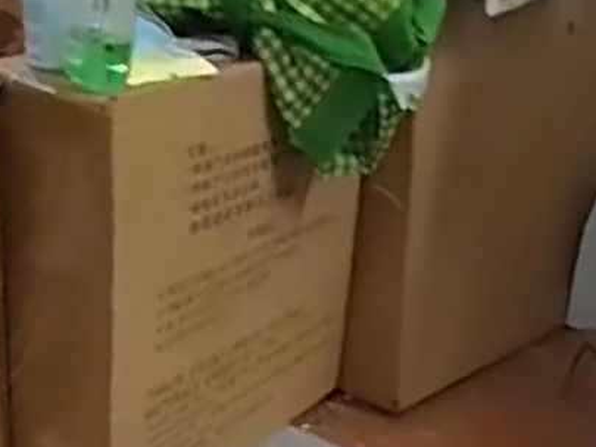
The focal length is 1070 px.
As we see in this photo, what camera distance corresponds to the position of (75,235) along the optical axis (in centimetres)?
56.0

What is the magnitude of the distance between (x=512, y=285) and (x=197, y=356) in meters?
0.36

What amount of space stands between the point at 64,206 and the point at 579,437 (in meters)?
0.48

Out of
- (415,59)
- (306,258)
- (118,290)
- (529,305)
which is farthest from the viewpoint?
(529,305)

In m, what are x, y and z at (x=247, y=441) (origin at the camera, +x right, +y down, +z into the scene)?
(-0.034, 0.149, 0.730)

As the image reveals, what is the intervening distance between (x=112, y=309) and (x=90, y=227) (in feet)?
0.16

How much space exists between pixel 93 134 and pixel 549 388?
1.695 ft

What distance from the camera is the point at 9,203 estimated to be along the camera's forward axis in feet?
1.88

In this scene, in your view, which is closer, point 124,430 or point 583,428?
point 124,430

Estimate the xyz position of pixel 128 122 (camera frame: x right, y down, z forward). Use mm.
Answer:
(-86, -52, 540)

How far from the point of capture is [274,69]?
2.098 ft

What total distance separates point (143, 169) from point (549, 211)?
19.24 inches

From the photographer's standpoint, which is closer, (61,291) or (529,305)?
(61,291)

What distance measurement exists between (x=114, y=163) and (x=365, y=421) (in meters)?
0.38

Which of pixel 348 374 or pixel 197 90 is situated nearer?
pixel 197 90

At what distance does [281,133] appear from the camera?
673 millimetres

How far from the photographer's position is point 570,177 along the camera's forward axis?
96.3cm

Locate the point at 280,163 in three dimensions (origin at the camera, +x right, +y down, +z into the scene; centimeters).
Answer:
(-1.1, -3.8, 68.6)

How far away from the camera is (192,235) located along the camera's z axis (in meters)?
0.62

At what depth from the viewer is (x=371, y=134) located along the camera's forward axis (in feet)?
2.24

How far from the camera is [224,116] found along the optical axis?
62.2 centimetres

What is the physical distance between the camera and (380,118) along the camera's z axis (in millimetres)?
659

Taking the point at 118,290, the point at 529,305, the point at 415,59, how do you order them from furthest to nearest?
1. the point at 529,305
2. the point at 415,59
3. the point at 118,290
